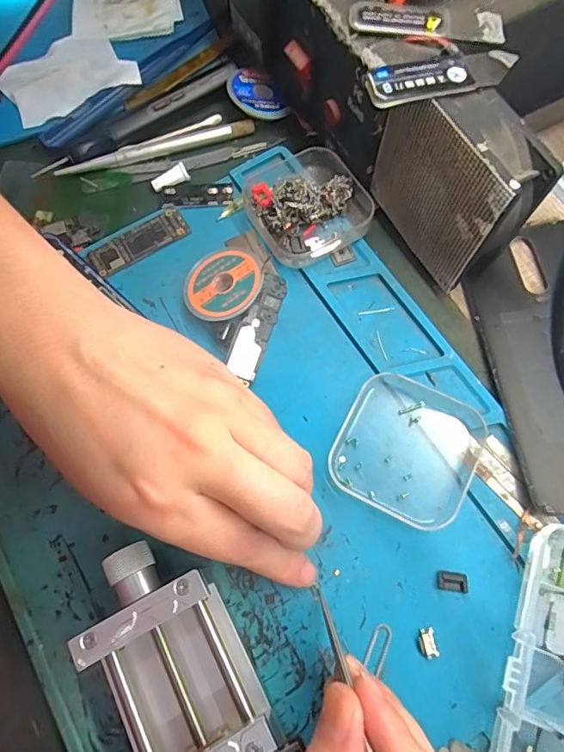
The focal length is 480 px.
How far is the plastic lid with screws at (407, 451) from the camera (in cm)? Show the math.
Edges: (345, 419), (471, 482)
True size ≈ 7.0 cm
Apparent size = √((471 − 345)² + (482 − 419)²) = 141 px
Distance from the camera = focal length × true size ÷ apparent size = 480 × 7.0 ÷ 141 = 23.8 cm
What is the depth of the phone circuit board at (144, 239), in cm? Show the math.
Edges: (92, 266), (183, 217)
True size ≈ 6.1 cm
Apparent size = √((183 − 92)² + (266 − 217)²) = 103 px
Distance from the camera = focal length × true size ÷ apparent size = 480 × 6.1 ÷ 103 = 28.4 cm
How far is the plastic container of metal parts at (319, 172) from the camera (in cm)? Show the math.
Edges: (258, 234), (356, 177)
True size ≈ 6.5 cm
Apparent size = √((356 − 258)² + (234 − 177)²) = 113 px
Distance from the camera = focal length × true size ÷ apparent size = 480 × 6.5 ÷ 113 = 27.6 cm
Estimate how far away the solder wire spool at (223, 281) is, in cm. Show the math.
Edges: (184, 287), (262, 286)
True size ≈ 4.3 cm
Apparent size = √((262 − 184)² + (287 − 286)²) = 78 px
Distance from the camera = focal length × true size ÷ apparent size = 480 × 4.3 ÷ 78 = 26.5 cm
